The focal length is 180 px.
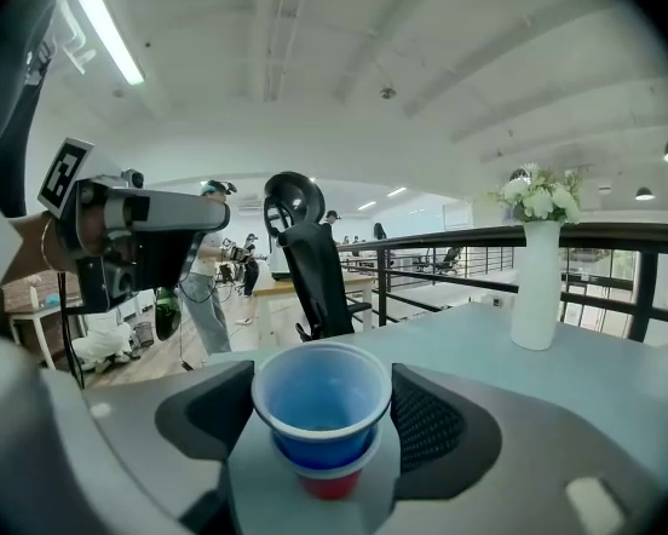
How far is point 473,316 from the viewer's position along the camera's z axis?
44.8 cm

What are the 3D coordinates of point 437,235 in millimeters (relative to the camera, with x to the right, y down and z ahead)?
(528, -167, 872)

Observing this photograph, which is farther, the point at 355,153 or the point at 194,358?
the point at 355,153

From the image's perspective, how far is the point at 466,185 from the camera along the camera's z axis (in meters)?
3.81

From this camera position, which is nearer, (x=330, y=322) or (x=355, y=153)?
(x=330, y=322)

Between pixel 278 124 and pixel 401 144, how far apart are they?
223.3cm

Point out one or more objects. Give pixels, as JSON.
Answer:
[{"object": "red cup", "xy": [329, 483]}]

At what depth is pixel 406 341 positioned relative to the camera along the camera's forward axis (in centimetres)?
35.7

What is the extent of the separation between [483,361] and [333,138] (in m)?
3.34

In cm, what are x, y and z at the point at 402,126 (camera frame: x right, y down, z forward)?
(135.2, -275.2, 301.5)

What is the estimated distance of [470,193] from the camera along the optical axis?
3.89 m

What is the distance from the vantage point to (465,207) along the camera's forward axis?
4.28 metres

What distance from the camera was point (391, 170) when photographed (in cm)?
311.1

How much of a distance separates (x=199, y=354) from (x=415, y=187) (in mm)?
4379

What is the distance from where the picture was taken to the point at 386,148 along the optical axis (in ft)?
9.87

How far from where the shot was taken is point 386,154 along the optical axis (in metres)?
3.03

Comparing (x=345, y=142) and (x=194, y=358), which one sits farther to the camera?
(x=345, y=142)

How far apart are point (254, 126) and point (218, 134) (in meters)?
0.56
